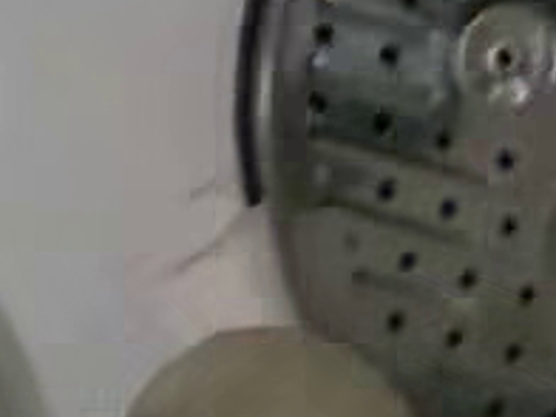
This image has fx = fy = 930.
Operator: Can you tell how much farther the camera is from pixel <63, 63> than from pixel <358, 92>, in cm?
Robot: 12.1 centimetres
Operator: Which one is closer to the lens, pixel <120, 123> or pixel <551, 160>, in this image?
Robot: pixel <551, 160>
Operator: At what distance from the camera does pixel <517, 72> appear, in cm?
Robot: 34.6 centimetres
Operator: What's the z-distance of pixel <217, 143> from the camera, in cm?
Robot: 47.7 centimetres
